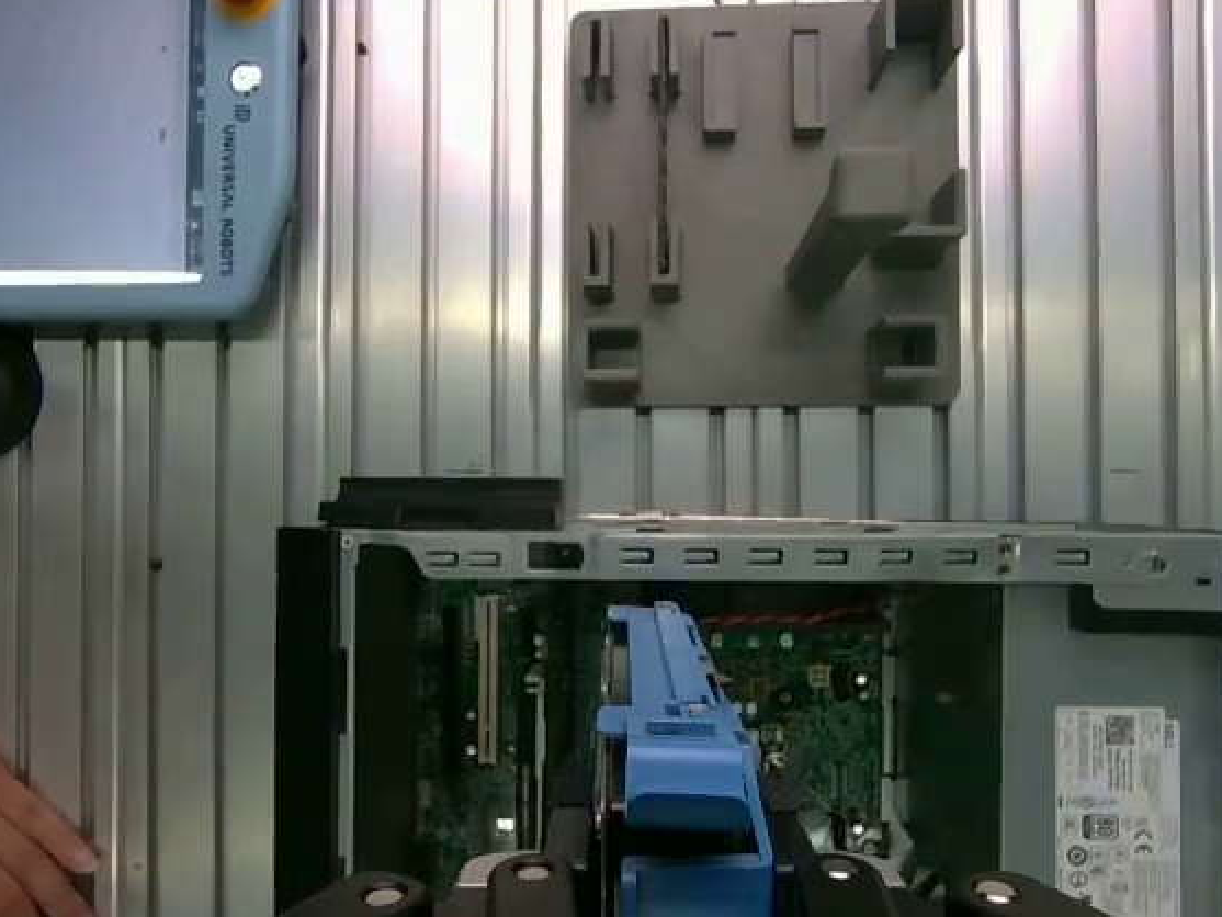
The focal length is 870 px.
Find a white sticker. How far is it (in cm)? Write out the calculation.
Pixel: (1117, 786)
Opposite edges: (1056, 818), (1181, 818)
Span in pixels = 1181 − 1056 = 125 px
True span ≈ 4.3 cm
Depth = focal length × true span / span in pixels = 870 × 4.3 / 125 = 29.9 cm
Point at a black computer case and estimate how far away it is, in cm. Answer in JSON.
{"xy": [795, 556], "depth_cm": 29.7}
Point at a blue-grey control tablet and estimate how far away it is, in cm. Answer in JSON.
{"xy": [106, 163], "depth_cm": 46.3}
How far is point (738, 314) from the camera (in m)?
0.466
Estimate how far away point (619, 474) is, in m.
0.474
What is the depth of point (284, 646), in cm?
30.7
